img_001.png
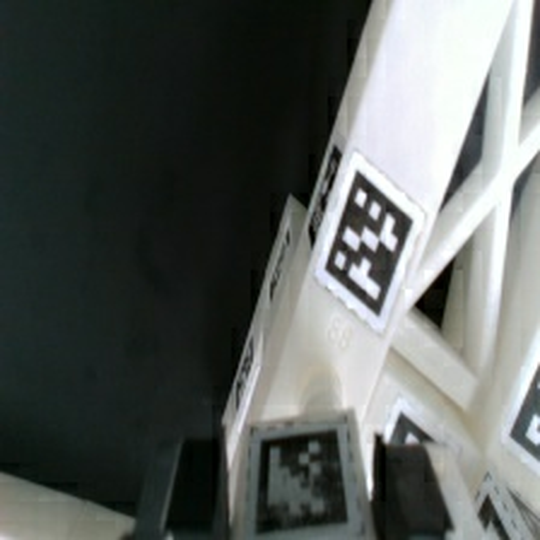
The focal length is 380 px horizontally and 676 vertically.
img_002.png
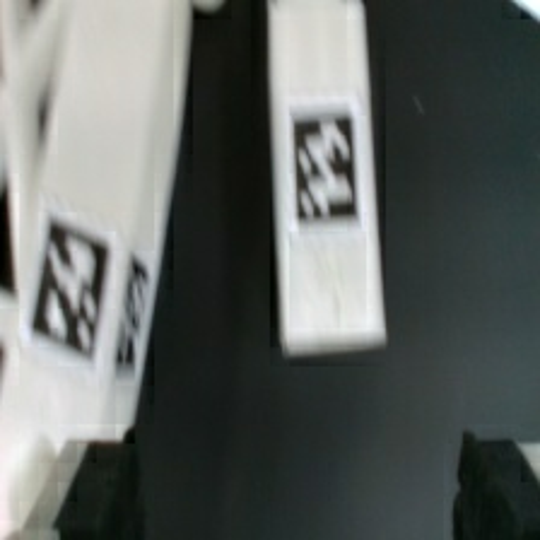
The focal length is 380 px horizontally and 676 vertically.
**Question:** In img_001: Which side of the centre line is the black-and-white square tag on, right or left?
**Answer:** right

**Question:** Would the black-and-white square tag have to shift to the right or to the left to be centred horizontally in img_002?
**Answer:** right

